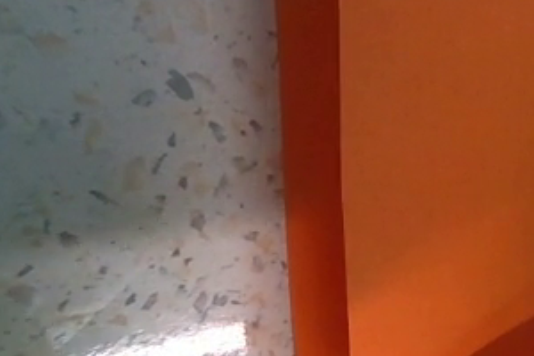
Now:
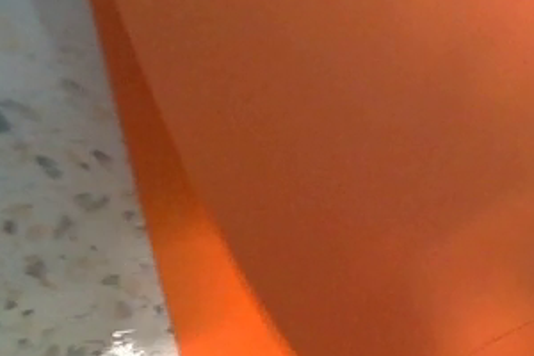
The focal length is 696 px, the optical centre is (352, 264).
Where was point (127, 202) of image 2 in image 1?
[270, 166]
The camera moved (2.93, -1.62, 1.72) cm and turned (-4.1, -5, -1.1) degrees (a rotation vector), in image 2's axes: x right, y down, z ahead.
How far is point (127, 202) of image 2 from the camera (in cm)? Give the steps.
In image 1: (270, 166)
Lens distortion: small
Without the rotation = (270, 166) rotated by (4.1, 5, 1.1) degrees = (333, 114)
Shift in x = 333 - 127 = 206 px
Pixels from centre = 333 - 352 = -19 px
Depth = (focal length × move right - pixels from centre × move ahead) / shift = (696 × 2.93 - (-19) × 1.72) / 206 = (2039.28 - (-32.68)) / 206 = 2071.96 / 206 = 10.1 cm
